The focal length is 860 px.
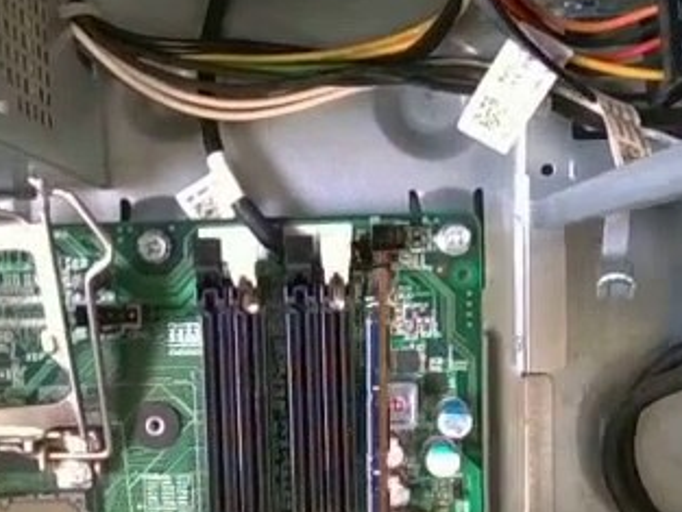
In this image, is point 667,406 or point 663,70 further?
point 667,406

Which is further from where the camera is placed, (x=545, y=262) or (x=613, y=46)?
(x=545, y=262)

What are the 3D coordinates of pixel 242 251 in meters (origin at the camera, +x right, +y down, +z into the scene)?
(-0.022, -0.001, 0.194)

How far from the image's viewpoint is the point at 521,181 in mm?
219

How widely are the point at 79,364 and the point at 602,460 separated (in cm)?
13.3

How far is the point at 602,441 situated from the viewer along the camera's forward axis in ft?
0.72

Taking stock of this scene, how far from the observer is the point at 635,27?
0.19 m

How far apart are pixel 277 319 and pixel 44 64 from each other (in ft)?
0.24

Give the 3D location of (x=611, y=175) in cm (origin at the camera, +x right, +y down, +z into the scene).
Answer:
(4.7, -1.4, 15.2)

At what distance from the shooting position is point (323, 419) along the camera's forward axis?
203 mm

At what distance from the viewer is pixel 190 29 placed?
0.726 feet

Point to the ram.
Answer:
[378,412]

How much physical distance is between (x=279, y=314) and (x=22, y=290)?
64 millimetres

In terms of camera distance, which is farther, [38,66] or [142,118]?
[142,118]

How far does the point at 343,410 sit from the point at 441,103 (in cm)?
8.1

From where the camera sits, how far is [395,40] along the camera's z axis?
0.21m

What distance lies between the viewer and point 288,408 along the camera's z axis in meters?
0.20

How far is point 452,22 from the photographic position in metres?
0.20
